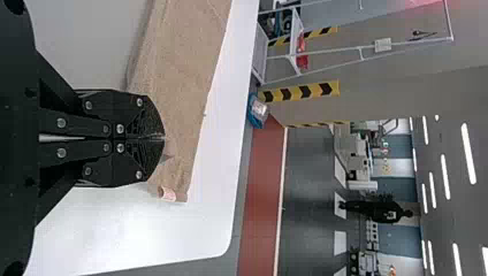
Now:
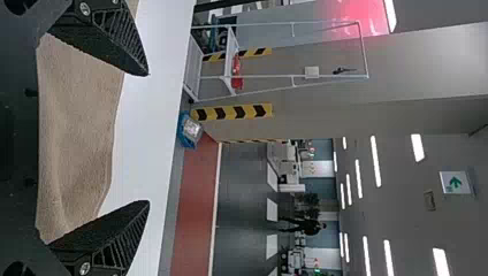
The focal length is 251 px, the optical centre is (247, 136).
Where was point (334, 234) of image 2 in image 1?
[414, 241]
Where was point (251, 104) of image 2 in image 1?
[317, 82]
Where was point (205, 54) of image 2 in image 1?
[270, 40]
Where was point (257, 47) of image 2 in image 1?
[322, 27]
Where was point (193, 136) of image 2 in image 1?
[261, 115]
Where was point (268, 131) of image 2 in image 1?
[335, 112]
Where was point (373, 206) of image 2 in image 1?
[466, 207]
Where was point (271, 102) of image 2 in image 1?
[337, 79]
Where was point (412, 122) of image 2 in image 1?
out of view
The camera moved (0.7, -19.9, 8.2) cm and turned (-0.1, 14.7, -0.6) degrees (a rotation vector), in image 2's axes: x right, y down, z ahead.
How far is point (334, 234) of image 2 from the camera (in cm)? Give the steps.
Same point in image 1: (414, 241)
Lens distortion: small
Without the rotation = (414, 241) rotated by (0.1, -14.7, 0.6) degrees = (332, 229)
Disparity in y = 229 − 234 = -5 px, too small to triangulate
Depth ≈ 1297.5 cm
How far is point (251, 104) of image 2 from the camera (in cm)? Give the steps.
Same point in image 1: (317, 82)
Lens distortion: small
Without the rotation = (317, 82) rotated by (0.1, -14.7, 0.6) degrees = (251, 84)
Disparity in y = 84 − 104 = -20 px
Pixels from centre = 84 − 136 = -52 px
Depth = (focal length × move down − pixels from centre × move ahead) / disparity = (251 × (-19.9) − (-52) × 8.2) / (-20) = (-4994.9 − (-426.4)) / (-20) = -4568.5 / (-20) = 228.4 cm
